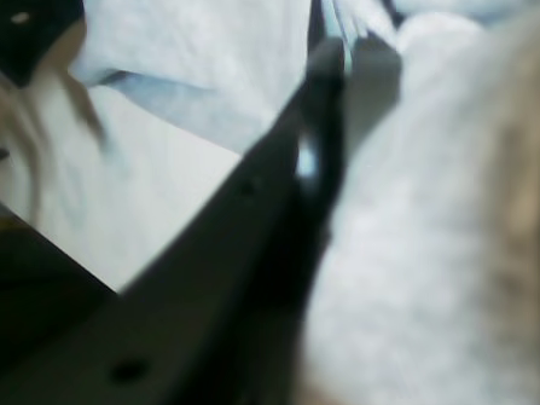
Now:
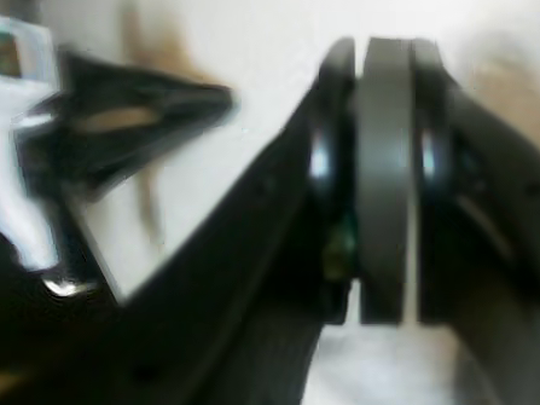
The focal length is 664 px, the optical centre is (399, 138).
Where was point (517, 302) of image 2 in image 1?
on the gripper
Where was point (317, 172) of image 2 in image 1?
on the gripper
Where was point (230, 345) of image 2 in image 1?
on the gripper
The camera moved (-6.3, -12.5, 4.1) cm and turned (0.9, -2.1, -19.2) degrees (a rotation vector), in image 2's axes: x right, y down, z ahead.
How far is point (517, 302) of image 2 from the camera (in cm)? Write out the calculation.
In image 1: it moves with the camera, so can't triangulate
Depth by eye ~ 7.4 cm
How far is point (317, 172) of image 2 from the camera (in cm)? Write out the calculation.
In image 1: it moves with the camera, so can't triangulate
Depth by eye ~ 8.9 cm
